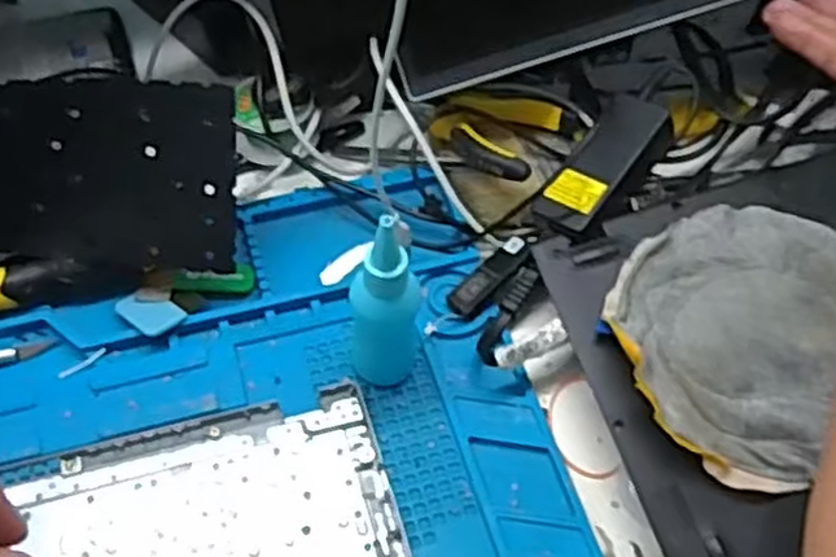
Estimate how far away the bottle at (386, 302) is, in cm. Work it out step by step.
Edges: (380, 217), (393, 387)
True size ~ 8.6 cm
Apparent size = sqrt((393 - 380)**2 + (387 - 217)**2) = 170 px
Focal length ~ 880 px
Distance from the camera = focal length * true size / apparent size = 880 * 8.6 / 170 = 44.5 cm
